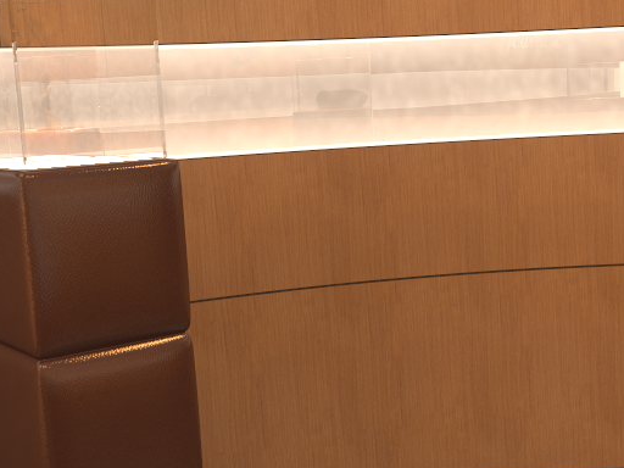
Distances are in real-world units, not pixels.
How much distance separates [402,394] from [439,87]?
1.20 meters

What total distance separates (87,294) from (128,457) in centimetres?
47

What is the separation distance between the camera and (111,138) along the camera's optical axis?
2914mm

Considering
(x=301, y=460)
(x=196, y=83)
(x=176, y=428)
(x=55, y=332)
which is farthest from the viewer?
(x=301, y=460)

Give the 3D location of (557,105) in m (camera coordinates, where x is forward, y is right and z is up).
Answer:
(4.11, 0.94, 0.49)

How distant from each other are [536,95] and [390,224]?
0.75m

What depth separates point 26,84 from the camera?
2774mm

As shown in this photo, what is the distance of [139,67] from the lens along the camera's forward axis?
9.66 feet

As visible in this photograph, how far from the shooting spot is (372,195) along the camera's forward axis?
4.10 m

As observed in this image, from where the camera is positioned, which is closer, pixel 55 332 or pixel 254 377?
pixel 55 332

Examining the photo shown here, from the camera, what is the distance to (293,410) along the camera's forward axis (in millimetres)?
4117

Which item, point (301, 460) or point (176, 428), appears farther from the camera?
point (301, 460)

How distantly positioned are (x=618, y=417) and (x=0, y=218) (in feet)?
8.47

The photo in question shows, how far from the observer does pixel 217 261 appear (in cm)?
396

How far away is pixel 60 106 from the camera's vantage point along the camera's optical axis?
9.28ft

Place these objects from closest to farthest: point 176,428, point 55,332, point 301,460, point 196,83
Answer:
point 55,332 < point 176,428 < point 196,83 < point 301,460

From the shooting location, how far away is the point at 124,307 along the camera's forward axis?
292 centimetres

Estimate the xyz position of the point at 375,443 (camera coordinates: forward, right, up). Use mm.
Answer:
(4215, 251, -818)

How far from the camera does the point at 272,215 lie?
13.2 feet

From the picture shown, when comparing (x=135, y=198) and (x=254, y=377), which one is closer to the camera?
(x=135, y=198)

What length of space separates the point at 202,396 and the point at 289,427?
1.20ft

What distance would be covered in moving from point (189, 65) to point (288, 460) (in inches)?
60.0

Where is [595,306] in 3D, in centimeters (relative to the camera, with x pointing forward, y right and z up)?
(420, 112, -29)
